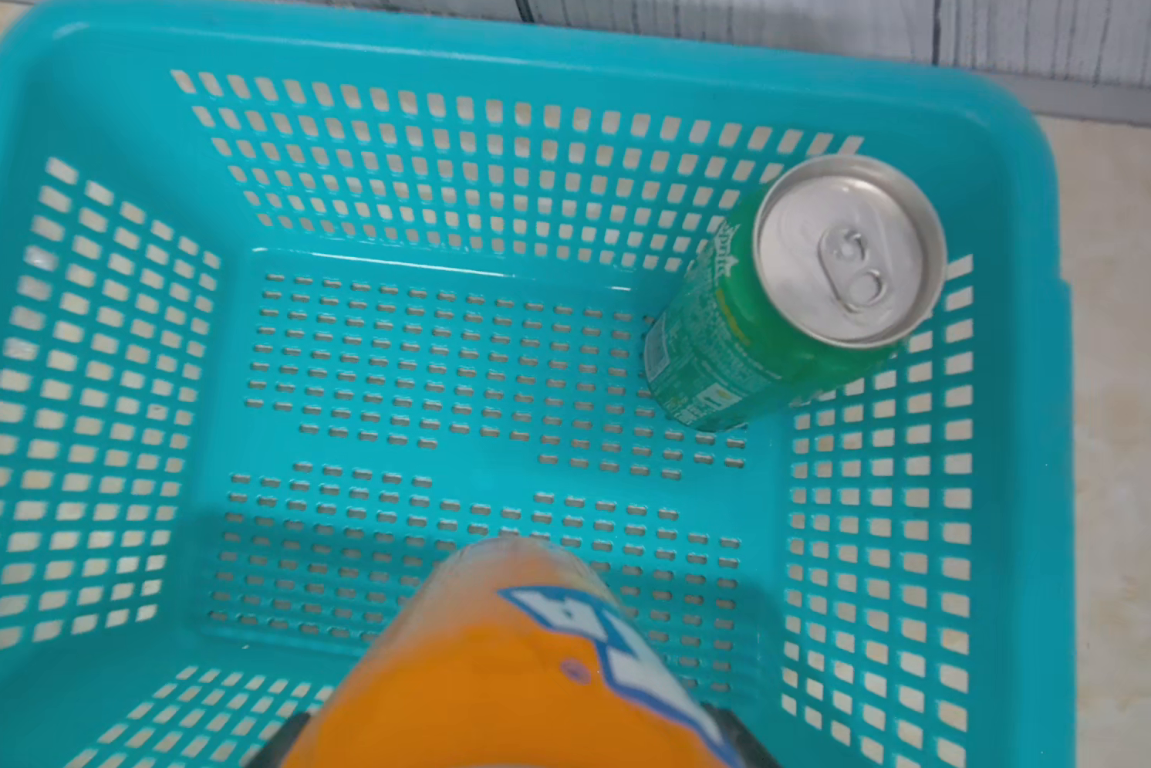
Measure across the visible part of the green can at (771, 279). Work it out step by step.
Real span ≈ 6.0 cm
Endpoints: (717, 229), (870, 372)
Apparent span = √((870 − 717)² + (372 − 229)²) = 209 px
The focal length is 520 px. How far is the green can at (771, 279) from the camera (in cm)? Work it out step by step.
Depth = focal length × real span / apparent span = 520 × 6.0 / 209 = 14.9 cm
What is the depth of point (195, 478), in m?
0.252
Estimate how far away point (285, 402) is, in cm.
26.2
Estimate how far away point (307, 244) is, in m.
0.266
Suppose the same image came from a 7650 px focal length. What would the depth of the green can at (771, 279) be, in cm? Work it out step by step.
Depth = focal length × real span / apparent span = 7650 × 6.0 / 209 = 219.6 cm
